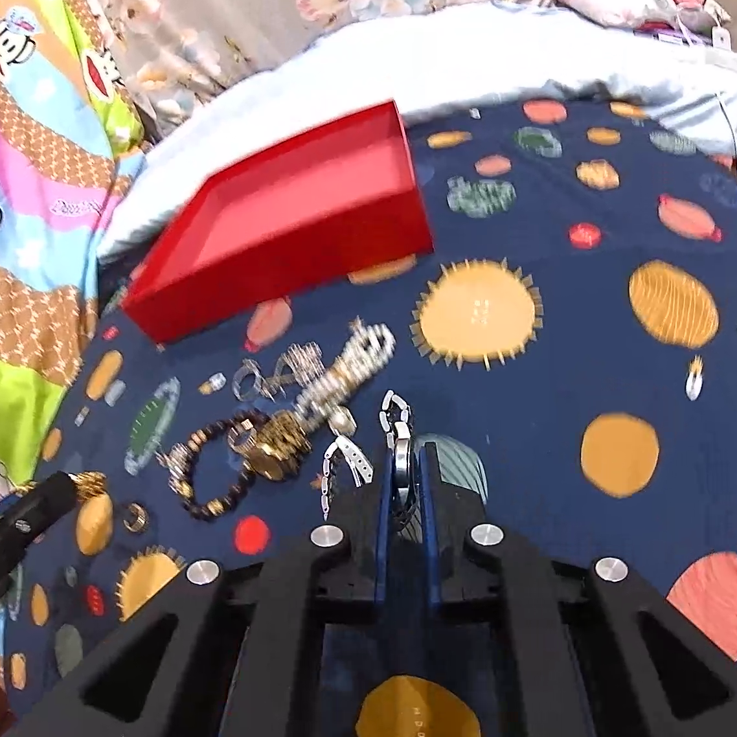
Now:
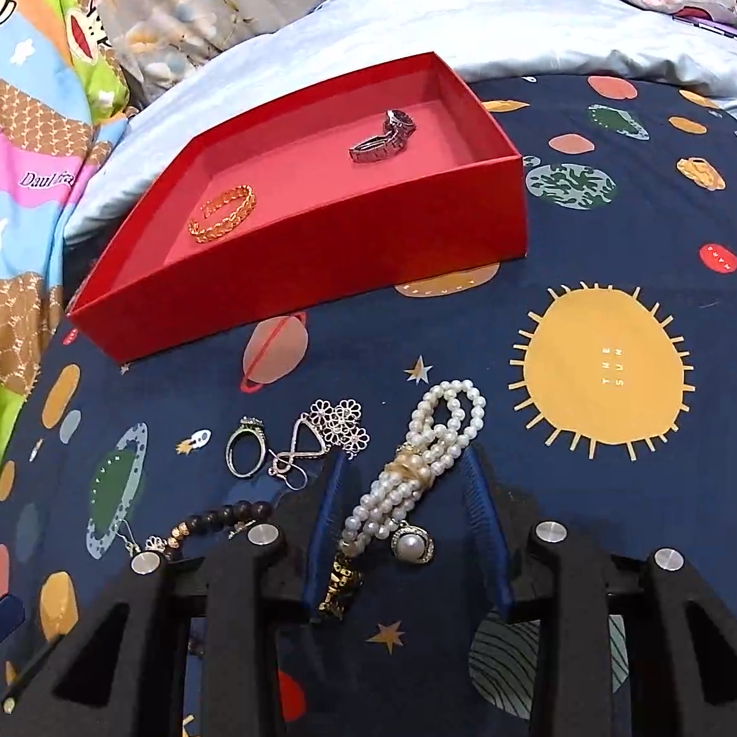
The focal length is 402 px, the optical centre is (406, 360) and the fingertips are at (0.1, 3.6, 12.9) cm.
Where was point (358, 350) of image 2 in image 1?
[320, 315]
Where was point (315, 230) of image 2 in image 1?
[288, 240]
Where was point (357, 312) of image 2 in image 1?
[321, 293]
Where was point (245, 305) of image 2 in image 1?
[248, 295]
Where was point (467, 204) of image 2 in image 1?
[389, 220]
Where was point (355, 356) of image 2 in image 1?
[318, 319]
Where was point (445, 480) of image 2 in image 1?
[366, 386]
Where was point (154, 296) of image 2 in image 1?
[183, 295]
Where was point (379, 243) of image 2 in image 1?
[333, 249]
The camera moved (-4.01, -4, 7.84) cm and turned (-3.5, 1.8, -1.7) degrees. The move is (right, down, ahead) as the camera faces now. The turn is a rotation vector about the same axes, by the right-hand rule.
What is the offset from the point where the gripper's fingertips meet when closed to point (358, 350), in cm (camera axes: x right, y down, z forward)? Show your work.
Match in image 1: (320, 315)
Lens distortion: small
Corrected for the turn = (320, 315) rotated by (3.5, -1.8, 1.7) degrees = (308, 287)
Disparity in y = 287 - 350 = -63 px
Pixels from centre = 287 - 360 = -73 px
Depth = (focal length * move down - pixels from centre * move ahead) / disparity = (402 * (-4) - (-73) * 7.84) / (-63) = (-1608 - (-572.32)) / (-63) = -1035.68 / (-63) = 16.4 cm
Right of the camera = (x - centre x) * depth / focal length = (358 - 406) * 16.4 / 402 = -2.0 cm
Down from the camera = (y - centre y) * depth / focal length = (350 - 360) * 16.4 / 402 = -0.4 cm
From the fingertips = (right, down, depth) - fingertips = (-2.0, -0.4, 16.4) - (0.1, 3.6, 12.9) = (-2.1, -4.0, 3.5) cm
If I closed now, would that point be between the fingertips? no
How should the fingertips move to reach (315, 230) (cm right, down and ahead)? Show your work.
Match in image 1: (288, 240)
Lens distortion: too large to triangulate
Depth ≈ 14.7 cm
Right of the camera ≈ -3.5 cm
Down from the camera ≈ -5.0 cm
From the fingertips = (right, down, depth) - fingertips = (-3.5, -5.0, 14.7) - (0.1, 3.6, 12.9) = (-3.6, -8.6, 1.8) cm
If I closed now, would that point be between the fingertips? no
